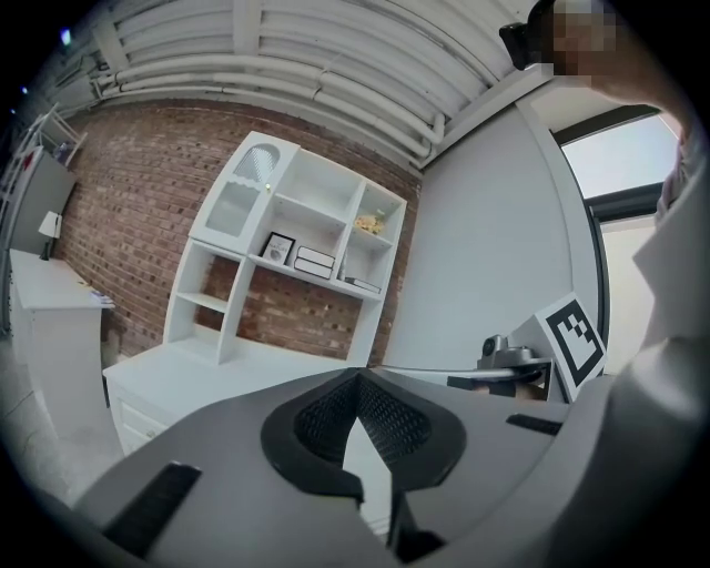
1. Measured from the camera, is point [416, 328] farther than point [490, 235]?
yes
2. Measured from the camera, is point [357, 276] farther than point [395, 271]?
no
3. Measured from the camera, is point [284, 209] farther than point [315, 292]?
no
4. what is distance of point [475, 164] to the camera
(in millimetres) No need to be exact.
936
